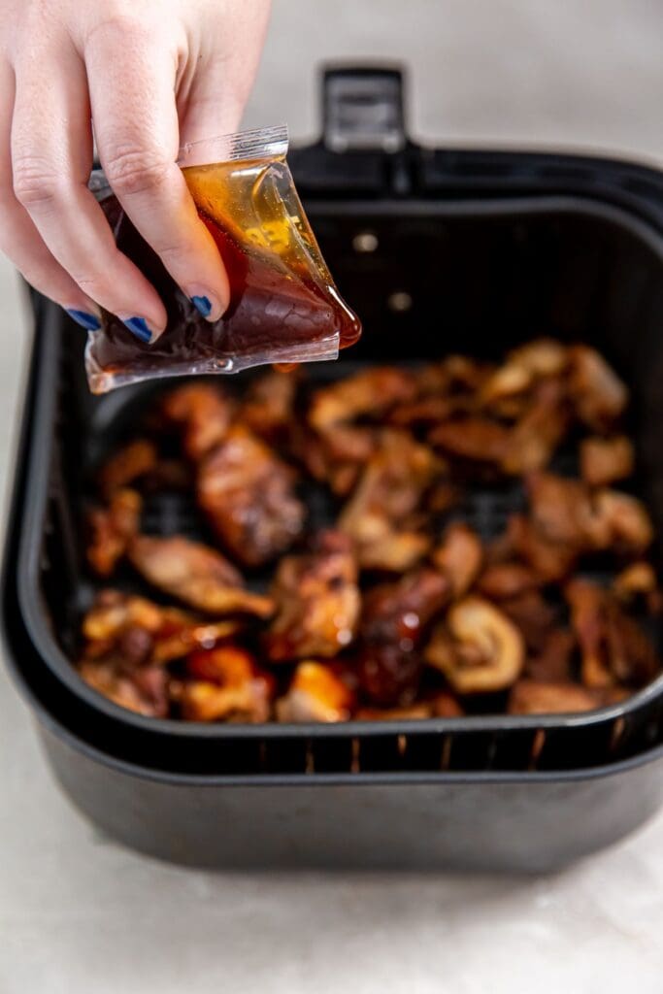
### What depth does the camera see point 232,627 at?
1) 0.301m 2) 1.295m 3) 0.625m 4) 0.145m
3) 0.625m

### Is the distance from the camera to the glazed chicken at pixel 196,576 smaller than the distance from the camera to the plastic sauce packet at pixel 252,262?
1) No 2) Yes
1) No

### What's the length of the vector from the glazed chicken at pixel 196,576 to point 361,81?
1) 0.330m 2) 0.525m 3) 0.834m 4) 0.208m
4) 0.208m

